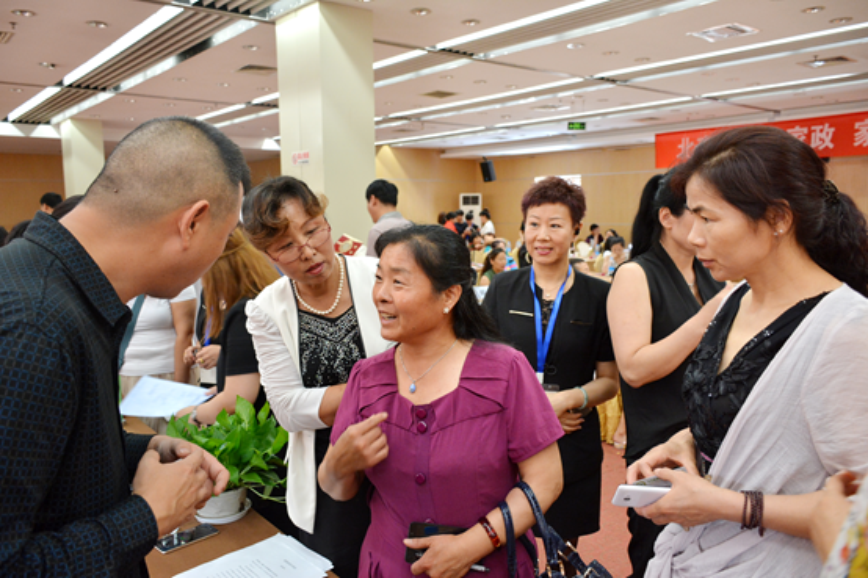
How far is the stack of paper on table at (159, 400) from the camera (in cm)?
252.9
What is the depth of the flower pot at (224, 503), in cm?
175.5
